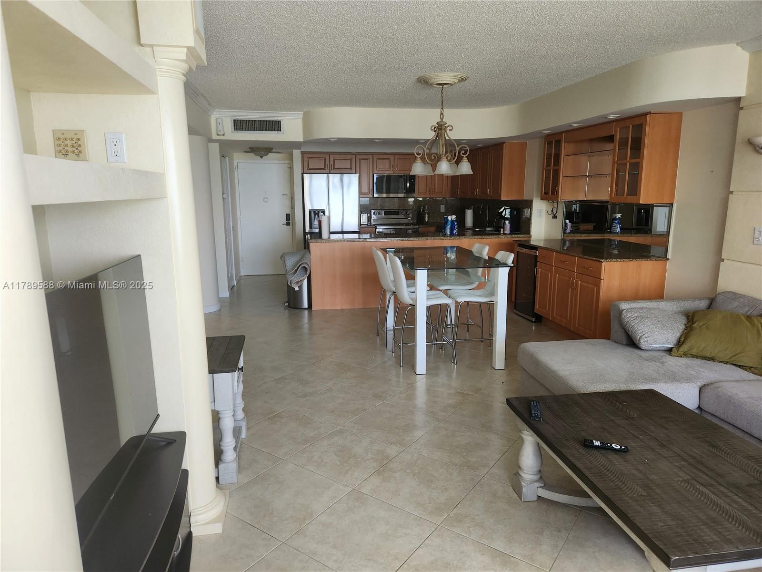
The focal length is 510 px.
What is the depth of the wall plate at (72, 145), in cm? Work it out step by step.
Edges: (53, 145), (86, 145)
Physical size ≈ 12.6 cm
Apparent size = 86 - 53 = 33 px
Depth = focal length × physical size / apparent size = 510 × 12.6 / 33 = 194.7 cm
